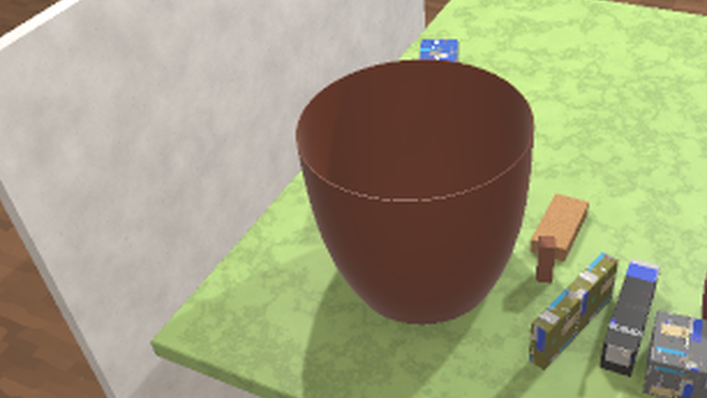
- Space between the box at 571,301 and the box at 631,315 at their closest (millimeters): 10
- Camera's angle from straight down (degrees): 49
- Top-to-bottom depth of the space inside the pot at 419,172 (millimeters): 227
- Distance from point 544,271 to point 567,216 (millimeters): 103
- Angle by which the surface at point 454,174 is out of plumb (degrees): 14
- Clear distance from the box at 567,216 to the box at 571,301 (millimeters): 58
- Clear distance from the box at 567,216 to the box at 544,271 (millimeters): 21
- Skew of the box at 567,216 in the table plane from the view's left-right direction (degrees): 60
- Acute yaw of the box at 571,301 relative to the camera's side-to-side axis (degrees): 44
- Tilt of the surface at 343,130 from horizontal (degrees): 87
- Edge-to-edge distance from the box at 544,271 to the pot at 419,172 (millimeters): 27
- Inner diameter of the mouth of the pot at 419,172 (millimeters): 255
